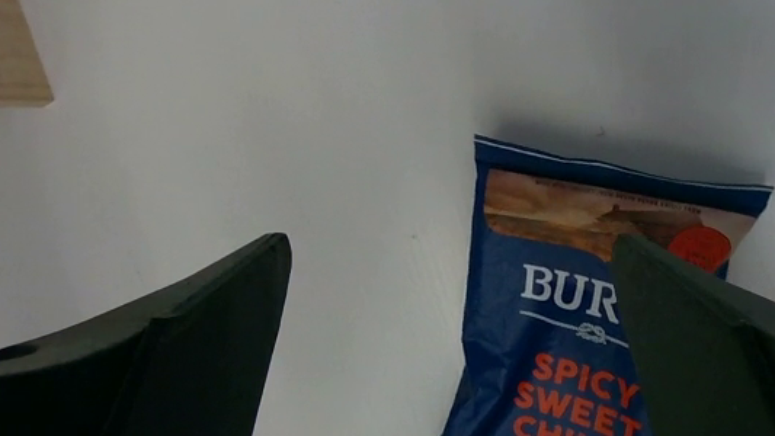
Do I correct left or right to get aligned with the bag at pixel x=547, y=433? right
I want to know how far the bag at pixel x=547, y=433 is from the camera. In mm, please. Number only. 281
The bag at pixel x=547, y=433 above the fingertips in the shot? no
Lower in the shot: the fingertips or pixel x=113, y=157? the fingertips
